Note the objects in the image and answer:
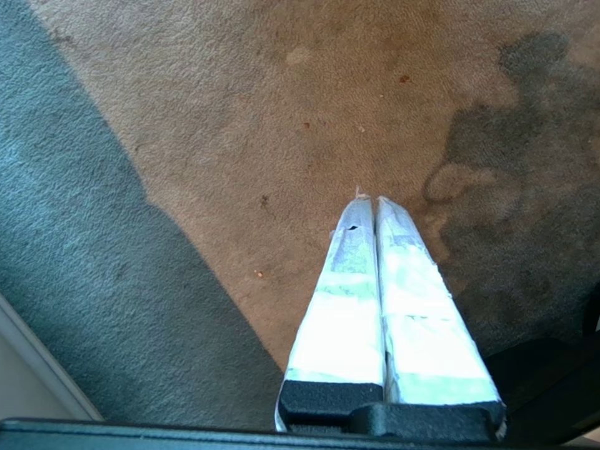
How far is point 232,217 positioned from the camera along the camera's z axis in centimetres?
51.8

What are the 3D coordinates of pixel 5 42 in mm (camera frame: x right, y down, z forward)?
(-341, -213, 502)

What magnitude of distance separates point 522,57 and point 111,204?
522 mm

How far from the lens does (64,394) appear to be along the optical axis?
1.400ft

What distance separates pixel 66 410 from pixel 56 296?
0.20 metres

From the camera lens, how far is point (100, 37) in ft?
1.60

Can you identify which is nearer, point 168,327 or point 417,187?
point 417,187

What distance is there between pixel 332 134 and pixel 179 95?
0.19 meters

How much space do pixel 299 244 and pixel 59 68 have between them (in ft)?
1.15

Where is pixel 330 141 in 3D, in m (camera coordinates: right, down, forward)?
(0.038, -0.099, 0.481)

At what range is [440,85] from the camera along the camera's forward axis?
0.45 m

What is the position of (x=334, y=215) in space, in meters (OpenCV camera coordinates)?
(0.043, -0.011, 0.500)

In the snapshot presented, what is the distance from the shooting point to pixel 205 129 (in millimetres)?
497

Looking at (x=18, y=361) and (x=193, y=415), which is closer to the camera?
(x=18, y=361)

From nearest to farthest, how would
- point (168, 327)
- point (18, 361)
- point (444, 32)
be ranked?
point (18, 361) → point (444, 32) → point (168, 327)

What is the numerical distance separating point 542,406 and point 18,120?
0.64 m

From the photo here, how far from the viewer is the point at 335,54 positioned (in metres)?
0.46

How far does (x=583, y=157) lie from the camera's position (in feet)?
1.47

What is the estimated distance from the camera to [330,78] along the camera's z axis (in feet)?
1.52

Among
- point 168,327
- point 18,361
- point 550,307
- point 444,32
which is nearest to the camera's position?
point 18,361

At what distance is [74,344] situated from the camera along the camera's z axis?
592mm

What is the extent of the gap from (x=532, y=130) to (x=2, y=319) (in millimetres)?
593

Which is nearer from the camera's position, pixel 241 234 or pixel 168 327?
pixel 241 234
